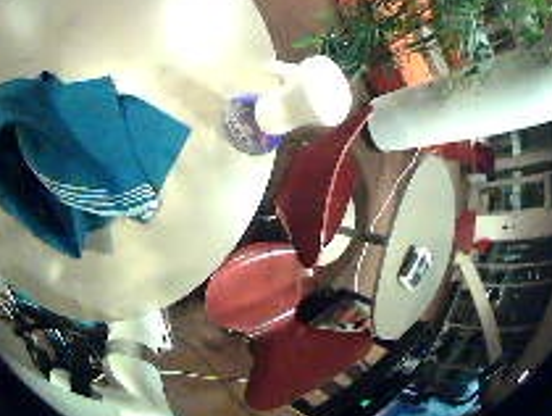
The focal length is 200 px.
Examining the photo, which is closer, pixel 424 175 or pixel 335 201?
pixel 424 175

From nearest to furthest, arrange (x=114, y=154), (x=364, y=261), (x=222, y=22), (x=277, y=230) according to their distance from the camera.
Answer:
(x=114, y=154) < (x=222, y=22) < (x=277, y=230) < (x=364, y=261)

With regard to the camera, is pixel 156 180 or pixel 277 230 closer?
pixel 156 180

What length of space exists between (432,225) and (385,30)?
3.258 feet

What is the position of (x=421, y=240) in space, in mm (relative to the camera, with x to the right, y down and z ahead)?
(640, 205, 810)

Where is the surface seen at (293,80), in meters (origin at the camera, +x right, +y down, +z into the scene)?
(0.015, -0.099, 0.134)

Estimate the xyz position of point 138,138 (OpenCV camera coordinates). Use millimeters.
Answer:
(-226, -93, 267)

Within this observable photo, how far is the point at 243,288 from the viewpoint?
2.850ft

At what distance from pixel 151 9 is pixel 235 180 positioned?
391 mm

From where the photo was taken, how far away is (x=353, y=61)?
0.816 m

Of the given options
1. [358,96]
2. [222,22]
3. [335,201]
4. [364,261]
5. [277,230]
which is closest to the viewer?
[222,22]

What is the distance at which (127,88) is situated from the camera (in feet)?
0.788

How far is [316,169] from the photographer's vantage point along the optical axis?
547mm

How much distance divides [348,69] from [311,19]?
91.5 cm

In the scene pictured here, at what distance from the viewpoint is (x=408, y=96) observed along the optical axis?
1.136 metres

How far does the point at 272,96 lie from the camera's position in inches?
6.97

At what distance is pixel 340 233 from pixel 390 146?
2.855 ft

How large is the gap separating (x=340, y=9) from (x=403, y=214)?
7.121 ft

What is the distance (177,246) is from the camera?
34.0 centimetres

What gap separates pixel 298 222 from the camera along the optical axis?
573mm

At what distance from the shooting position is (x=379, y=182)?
74.87 inches

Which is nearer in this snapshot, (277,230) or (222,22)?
(222,22)

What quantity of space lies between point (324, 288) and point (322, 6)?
265.1cm
